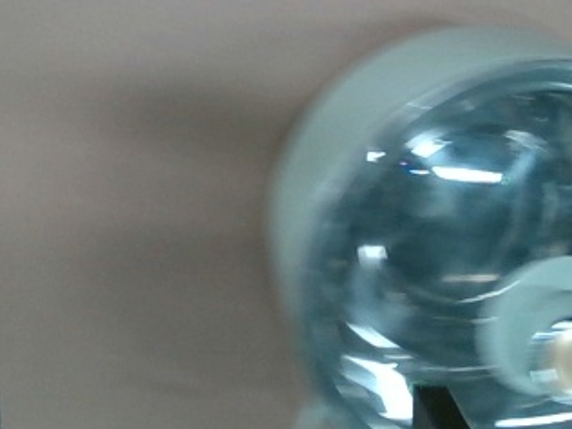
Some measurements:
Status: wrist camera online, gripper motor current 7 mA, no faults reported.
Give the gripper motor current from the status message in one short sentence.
The gripper motor current is 7 mA.
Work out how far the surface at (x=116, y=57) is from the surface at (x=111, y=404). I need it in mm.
253
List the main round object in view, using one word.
Pot
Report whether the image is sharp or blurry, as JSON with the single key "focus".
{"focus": "blurry"}
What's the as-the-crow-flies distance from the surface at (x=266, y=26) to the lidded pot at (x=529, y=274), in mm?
210
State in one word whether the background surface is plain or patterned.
Plain
